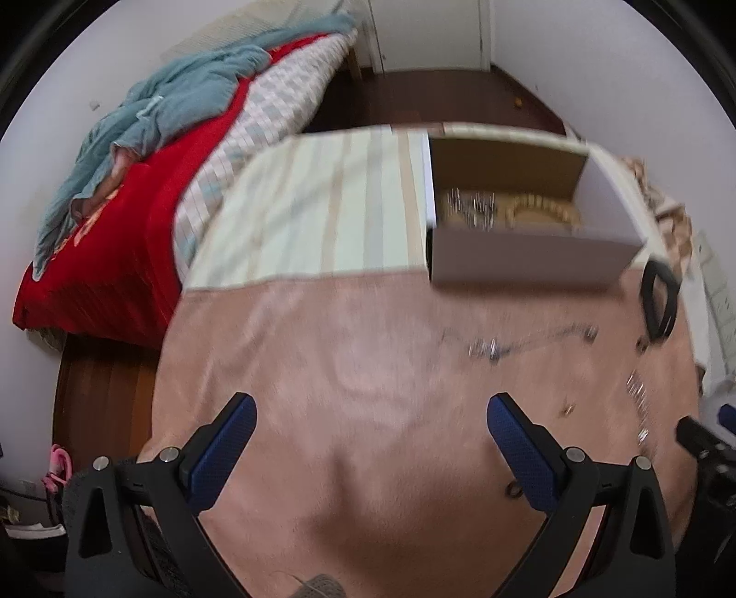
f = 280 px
Tell me how far into the scene the point at (549, 244) sits, measured from the camera. (Unit: mm)
Answer: 162 mm
Depth of the point at (262, 403) from the viewer in mm?
Answer: 204 mm
Find the distance between the point at (395, 498) and the camera. (Unit: mm)
Answer: 161 mm
How far off is the point at (395, 498) from the point at (607, 365) in mm?
Answer: 197 mm
the depth at the point at (228, 245) in mm?
Answer: 286 mm
Not the pixel distance, the real one: how far is the point at (516, 263) from the point at (476, 466) in mm?
Answer: 148 mm
Let me check the distance from the point at (262, 403) to the point at (549, 244). (Unit: mm)
Answer: 244 mm
Compute the depth of the point at (607, 365) in camera coordinates. (Unit: mm)
Answer: 168 mm
